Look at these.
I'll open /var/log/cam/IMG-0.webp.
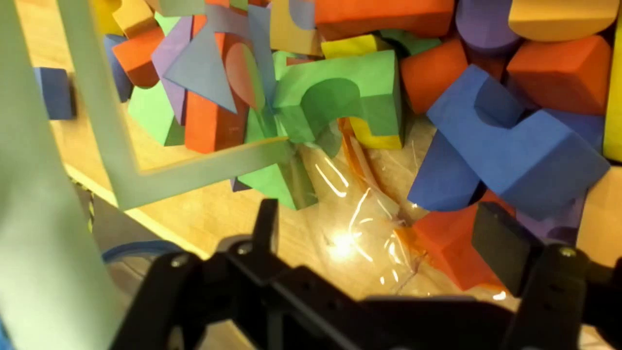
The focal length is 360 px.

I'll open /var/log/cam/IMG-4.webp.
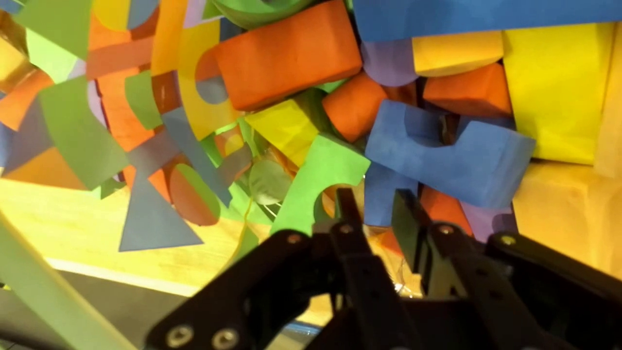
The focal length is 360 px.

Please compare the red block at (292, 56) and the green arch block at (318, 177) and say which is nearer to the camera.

The red block

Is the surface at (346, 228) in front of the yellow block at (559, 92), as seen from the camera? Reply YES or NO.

YES

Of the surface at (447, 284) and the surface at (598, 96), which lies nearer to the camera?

The surface at (447, 284)

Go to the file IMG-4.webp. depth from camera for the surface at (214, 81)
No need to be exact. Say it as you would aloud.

Twenty-two centimetres

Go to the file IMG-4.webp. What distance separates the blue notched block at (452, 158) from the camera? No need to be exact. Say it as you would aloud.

Eighteen centimetres

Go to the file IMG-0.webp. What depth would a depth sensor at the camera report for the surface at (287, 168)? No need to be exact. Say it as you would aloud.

Thirty-two centimetres

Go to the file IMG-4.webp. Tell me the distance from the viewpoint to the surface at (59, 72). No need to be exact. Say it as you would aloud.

Thirty-one centimetres

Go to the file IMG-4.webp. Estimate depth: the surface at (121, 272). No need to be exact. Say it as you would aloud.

Forty-three centimetres

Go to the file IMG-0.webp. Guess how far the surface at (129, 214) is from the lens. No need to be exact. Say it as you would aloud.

Fifty-one centimetres

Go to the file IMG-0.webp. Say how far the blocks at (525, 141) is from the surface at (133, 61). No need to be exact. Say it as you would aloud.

Thirty-eight centimetres

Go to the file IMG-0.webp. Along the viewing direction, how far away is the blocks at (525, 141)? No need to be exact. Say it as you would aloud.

Sixteen centimetres

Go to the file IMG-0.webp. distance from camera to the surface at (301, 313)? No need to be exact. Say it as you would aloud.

Eight centimetres

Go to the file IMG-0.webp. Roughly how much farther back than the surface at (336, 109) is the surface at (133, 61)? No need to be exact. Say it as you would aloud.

Fifteen centimetres

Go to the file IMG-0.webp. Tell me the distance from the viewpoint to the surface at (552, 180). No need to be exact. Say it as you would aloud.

Sixteen centimetres

